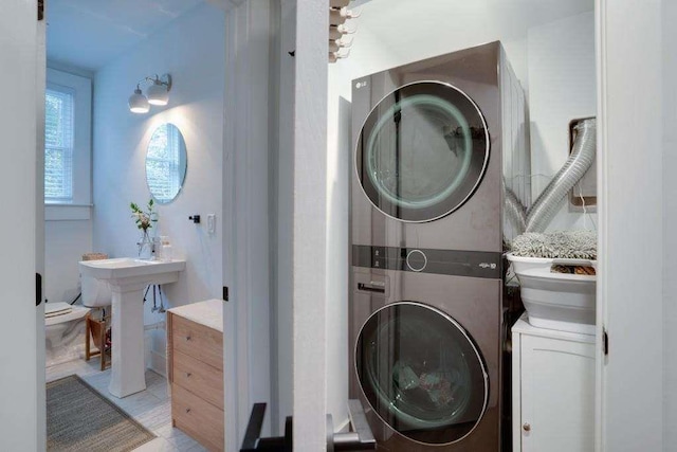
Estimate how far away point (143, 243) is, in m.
2.701
